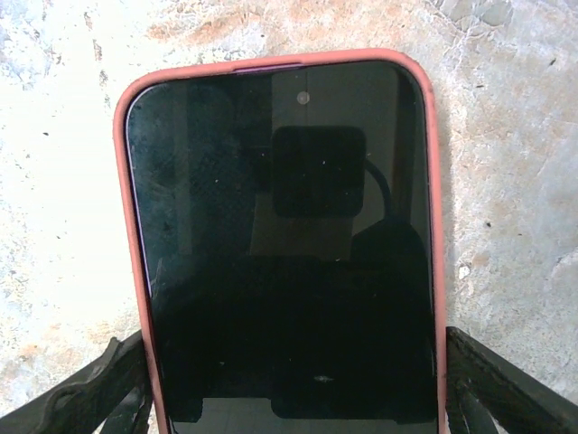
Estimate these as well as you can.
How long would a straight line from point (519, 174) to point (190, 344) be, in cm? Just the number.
9.8
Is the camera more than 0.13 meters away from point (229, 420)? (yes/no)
no
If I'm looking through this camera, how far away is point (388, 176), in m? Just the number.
0.086
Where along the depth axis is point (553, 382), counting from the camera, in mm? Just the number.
99
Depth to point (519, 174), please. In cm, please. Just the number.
9.2
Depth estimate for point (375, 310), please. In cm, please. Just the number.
9.1
